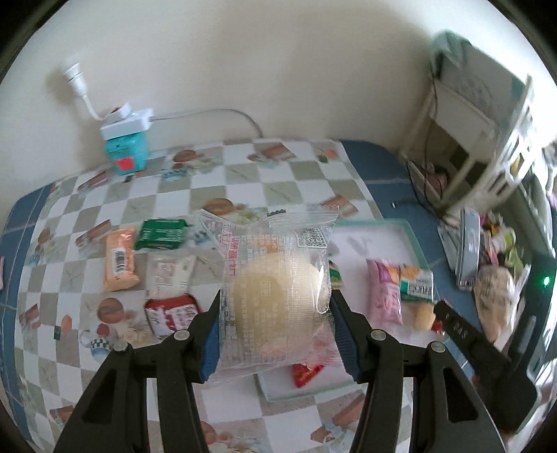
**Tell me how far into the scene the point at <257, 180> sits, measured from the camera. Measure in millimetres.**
Approx. 393 millimetres

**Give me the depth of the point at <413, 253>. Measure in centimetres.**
Approx. 33.4 centimetres

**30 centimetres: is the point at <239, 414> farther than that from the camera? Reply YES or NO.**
NO

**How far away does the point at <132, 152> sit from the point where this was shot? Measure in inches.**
Approx. 13.0 inches

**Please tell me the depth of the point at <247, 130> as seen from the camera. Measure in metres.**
Approx. 0.454 metres

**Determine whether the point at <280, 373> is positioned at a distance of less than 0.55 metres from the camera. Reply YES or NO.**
YES

